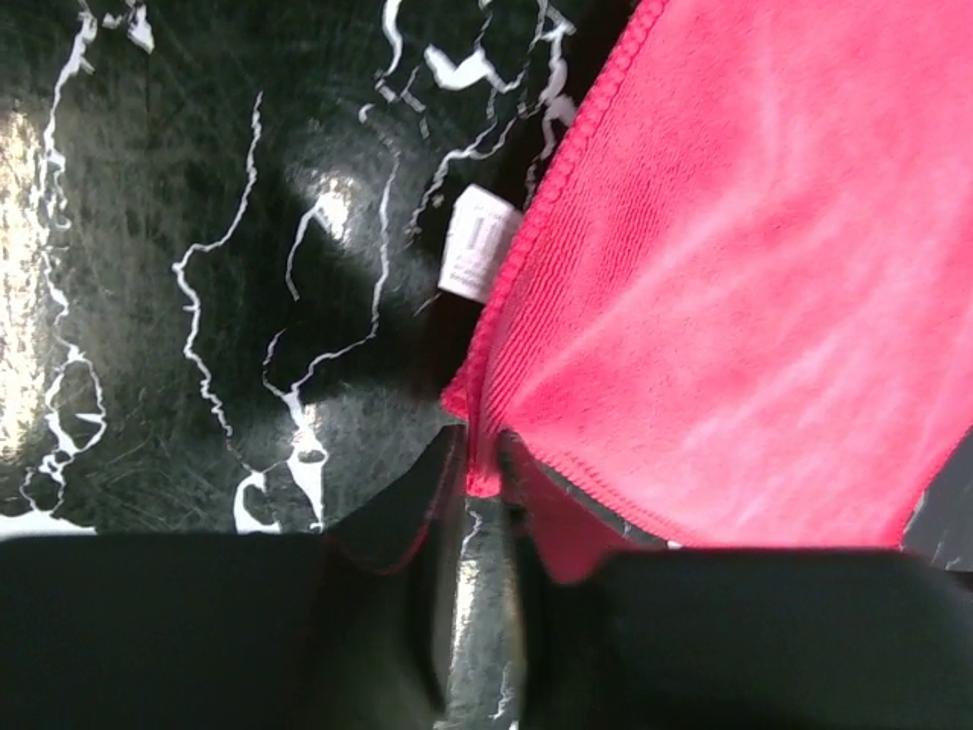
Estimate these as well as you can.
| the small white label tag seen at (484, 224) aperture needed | 0.7 inches |
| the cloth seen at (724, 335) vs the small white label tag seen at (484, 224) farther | the cloth |
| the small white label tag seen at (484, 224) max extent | 1.1 inches |
